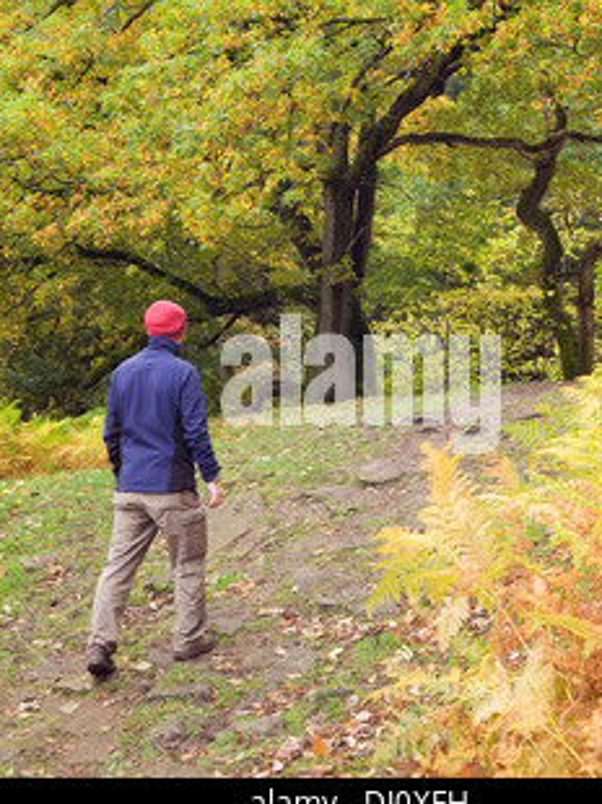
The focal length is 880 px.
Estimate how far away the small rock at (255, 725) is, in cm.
453.5
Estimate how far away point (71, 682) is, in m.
5.508
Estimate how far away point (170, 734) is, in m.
4.633
